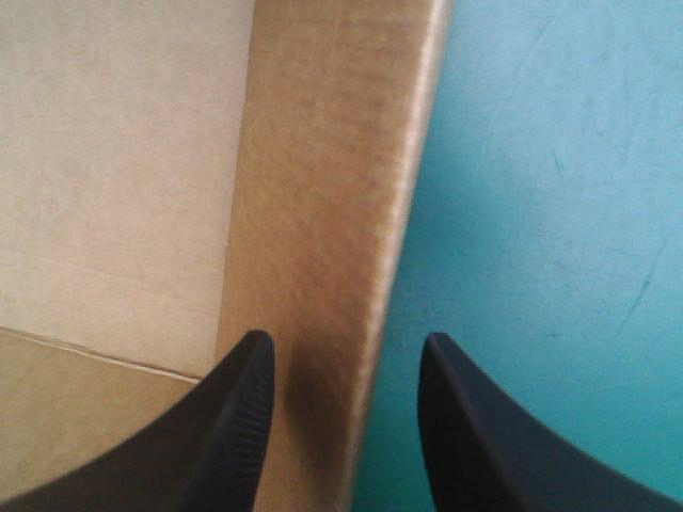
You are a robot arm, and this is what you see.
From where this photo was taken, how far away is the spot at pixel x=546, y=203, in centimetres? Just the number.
18.7

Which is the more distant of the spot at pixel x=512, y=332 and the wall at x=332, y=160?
spot at pixel x=512, y=332

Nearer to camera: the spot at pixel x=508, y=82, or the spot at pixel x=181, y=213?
spot at pixel x=508, y=82

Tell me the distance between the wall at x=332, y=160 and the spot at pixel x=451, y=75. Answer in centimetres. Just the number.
8.6

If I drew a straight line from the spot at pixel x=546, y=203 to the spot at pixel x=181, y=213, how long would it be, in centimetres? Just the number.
13.7

